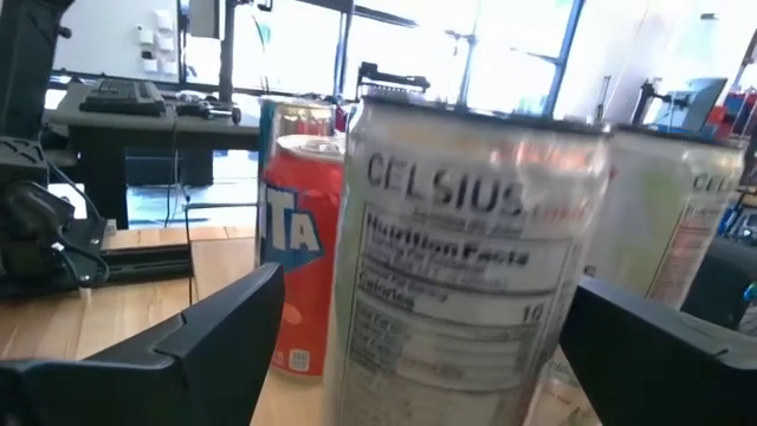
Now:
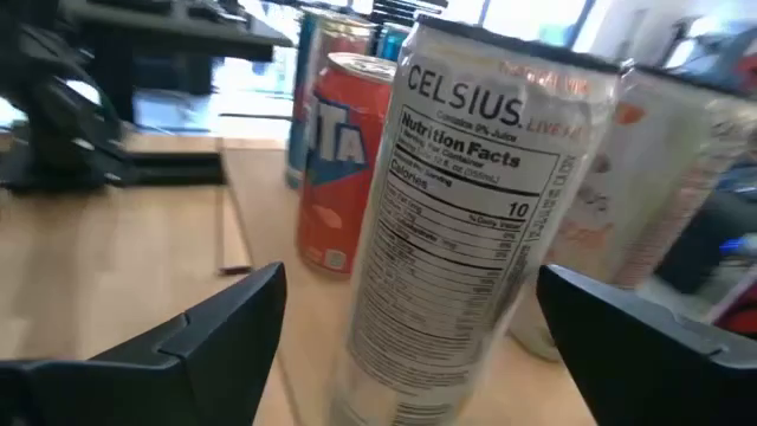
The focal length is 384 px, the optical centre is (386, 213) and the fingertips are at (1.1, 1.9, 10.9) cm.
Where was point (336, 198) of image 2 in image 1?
[293, 289]
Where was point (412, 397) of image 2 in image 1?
out of view
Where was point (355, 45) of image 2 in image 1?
[316, 127]
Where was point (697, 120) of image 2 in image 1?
[677, 174]
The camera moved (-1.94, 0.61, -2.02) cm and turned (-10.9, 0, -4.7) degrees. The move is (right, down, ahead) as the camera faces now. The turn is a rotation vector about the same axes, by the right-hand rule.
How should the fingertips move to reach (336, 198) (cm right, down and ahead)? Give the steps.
In image 1: (293, 289)
Lens distortion: small
Without the rotation = (293, 289) rotated by (10.9, 0, 4.7) degrees = (292, 207)
Disparity in x = 292 - 336 = -44 px
Pixels from centre = 292 - 386 = -94 px
Depth = (focal length * move right - pixels from centre * move ahead) / disparity = (384 * (-1.94) - (-94) * (-2.02)) / (-44) = (-744.96 - 189.88) / (-44) = -934.84 / (-44) = 21.2 cm
Right of the camera = (x - centre x) * depth / focal length = (336 - 386) * 21.2 / 384 = -2.8 cm
Down from the camera = (y - centre y) * depth / focal length = (198 - 213) * 21.2 / 384 = -0.8 cm
Offset = (right, down, depth) - fingertips = (-2.8, -0.8, 21.2) - (1.1, 1.9, 10.9) = (-3.9, -2.7, 10.3) cm
If I closed now, would that point be between the fingertips? no
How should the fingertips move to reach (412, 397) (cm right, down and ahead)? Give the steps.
In image 1: out of view, so can't triangulate
Depth ≈ 12.1 cm
Right of the camera = (x - centre x) * depth / focal length = (412 - 386) * 12.1 / 384 = 0.8 cm
Down from the camera = (y - centre y) * depth / focal length = (397 - 213) * 12.1 / 384 = 5.8 cm
Offset = (right, down, depth) - fingertips = (0.8, 5.8, 12.1) - (1.1, 1.9, 10.9) = (-0.3, 3.9, 1.2) cm
If I closed now, would that point be between the fingertips? no
